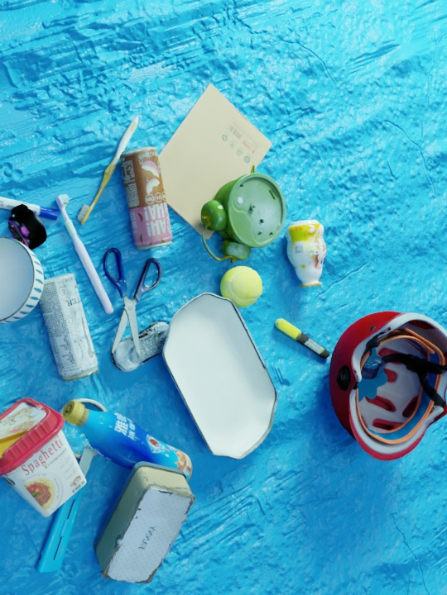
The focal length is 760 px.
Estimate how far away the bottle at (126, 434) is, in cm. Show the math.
Opposite edges: (66, 403), (188, 478)
Actual size across the line of sight ~ 20.6 cm
Size in pixels = sqrt((188 - 66)**2 + (478 - 403)**2) = 143 px
Depth = focal length * actual size / size in pixels = 760 * 20.6 / 143 = 109.5 cm
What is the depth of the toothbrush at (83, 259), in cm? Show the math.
Opposite edges: (60, 194), (107, 313)
Actual size across the line of sight ~ 18.9 cm
Size in pixels = sqrt((107 - 60)**2 + (313 - 194)**2) = 128 px
Depth = focal length * actual size / size in pixels = 760 * 18.9 / 128 = 112.2 cm
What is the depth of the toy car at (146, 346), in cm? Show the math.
Opposite edges: (112, 361), (168, 325)
Actual size across the line of sight ~ 10.0 cm
Size in pixels = sqrt((168 - 112)**2 + (361 - 325)**2) = 67 px
Depth = focal length * actual size / size in pixels = 760 * 10.0 / 67 = 113.4 cm
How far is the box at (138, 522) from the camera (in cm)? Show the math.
Opposite edges: (171, 470), (117, 580)
Actual size across the line of sight ~ 17.5 cm
Size in pixels = sqrt((171 - 117)**2 + (580 - 470)**2) = 123 px
Depth = focal length * actual size / size in pixels = 760 * 17.5 / 123 = 108.1 cm
